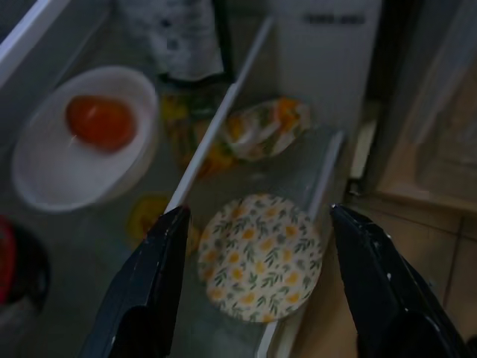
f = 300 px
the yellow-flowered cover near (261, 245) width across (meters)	0.122
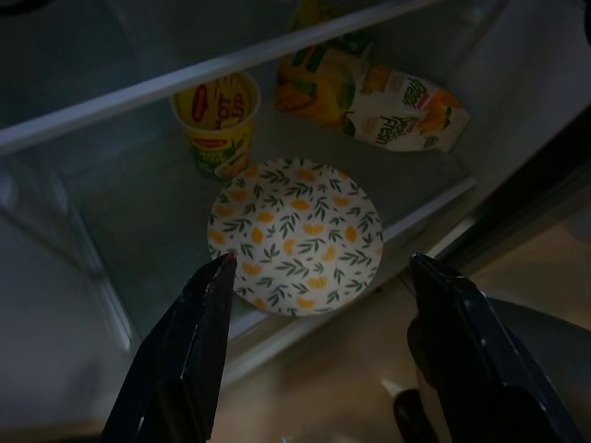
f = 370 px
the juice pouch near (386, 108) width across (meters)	0.063
